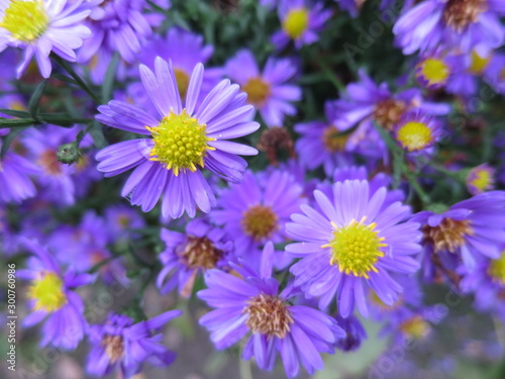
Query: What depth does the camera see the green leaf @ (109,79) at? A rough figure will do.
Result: Approx. 5 in
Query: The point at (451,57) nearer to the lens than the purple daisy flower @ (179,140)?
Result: No
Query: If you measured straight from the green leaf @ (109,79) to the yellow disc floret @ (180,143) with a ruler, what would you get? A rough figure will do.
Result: Approx. 1 in
